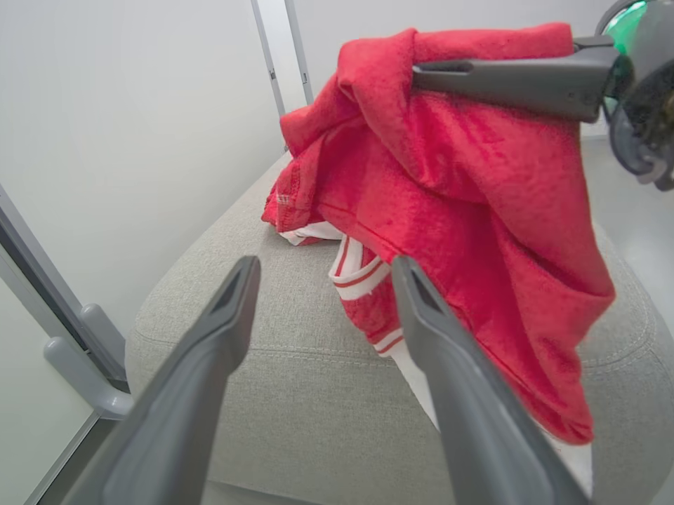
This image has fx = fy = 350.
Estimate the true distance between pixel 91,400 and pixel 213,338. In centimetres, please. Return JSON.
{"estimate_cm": 70.6}
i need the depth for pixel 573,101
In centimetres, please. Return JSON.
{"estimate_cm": 12.6}
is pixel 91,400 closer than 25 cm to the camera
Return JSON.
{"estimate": false}
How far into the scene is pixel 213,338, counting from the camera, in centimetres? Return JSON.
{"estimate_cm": 7.8}
